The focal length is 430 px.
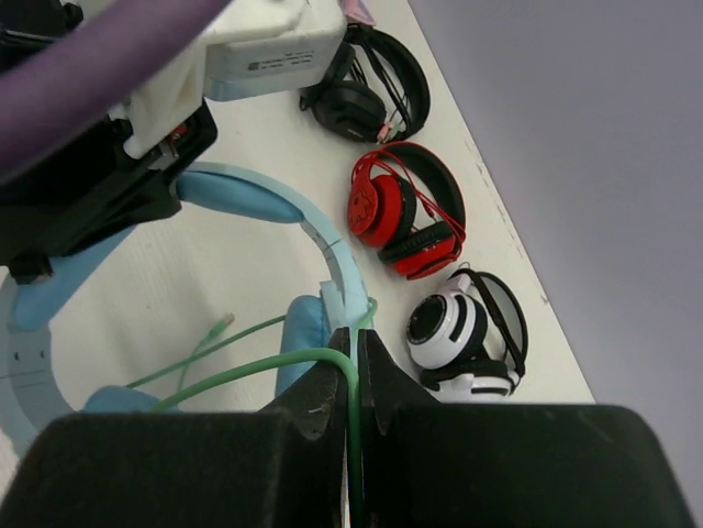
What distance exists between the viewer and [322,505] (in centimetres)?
5.9

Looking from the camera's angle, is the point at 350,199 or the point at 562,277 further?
the point at 562,277

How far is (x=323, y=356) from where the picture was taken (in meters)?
0.113

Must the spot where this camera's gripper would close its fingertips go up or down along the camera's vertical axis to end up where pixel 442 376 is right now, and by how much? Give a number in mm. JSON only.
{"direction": "down", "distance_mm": 97}

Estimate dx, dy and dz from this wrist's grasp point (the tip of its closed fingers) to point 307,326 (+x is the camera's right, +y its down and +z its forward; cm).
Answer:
(-2.5, 0.8, 8.4)

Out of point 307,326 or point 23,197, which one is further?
point 307,326

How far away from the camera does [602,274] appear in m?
0.606

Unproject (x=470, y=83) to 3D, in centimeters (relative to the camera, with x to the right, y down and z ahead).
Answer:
(17.6, -28.5, 66.6)

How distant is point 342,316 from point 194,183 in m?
0.100

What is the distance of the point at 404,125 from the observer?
58.9 cm

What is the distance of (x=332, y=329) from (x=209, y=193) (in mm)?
94

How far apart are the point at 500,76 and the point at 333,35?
0.593 m

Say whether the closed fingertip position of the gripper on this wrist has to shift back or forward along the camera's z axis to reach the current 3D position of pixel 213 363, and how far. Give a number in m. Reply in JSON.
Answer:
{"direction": "forward", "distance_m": 0.278}

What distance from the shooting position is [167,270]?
0.427 m

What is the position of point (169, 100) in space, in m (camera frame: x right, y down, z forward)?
(-0.050, -0.044, 0.113)

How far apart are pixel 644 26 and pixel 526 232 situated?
29.9 cm

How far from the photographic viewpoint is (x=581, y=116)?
1.822ft

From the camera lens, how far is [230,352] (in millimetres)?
437

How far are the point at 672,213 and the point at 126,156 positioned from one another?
591mm

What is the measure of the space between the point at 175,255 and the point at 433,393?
0.312 metres

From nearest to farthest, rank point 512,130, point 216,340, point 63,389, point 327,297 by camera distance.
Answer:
point 327,297
point 63,389
point 216,340
point 512,130

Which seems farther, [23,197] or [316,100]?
[316,100]

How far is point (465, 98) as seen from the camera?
0.683 metres

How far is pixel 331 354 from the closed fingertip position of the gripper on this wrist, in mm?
35

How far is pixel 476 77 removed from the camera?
0.655 metres

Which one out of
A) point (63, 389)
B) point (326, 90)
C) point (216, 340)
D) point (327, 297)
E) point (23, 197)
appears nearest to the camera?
point (23, 197)

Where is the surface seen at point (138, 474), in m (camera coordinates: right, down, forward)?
(-0.016, 0.015, 0.031)
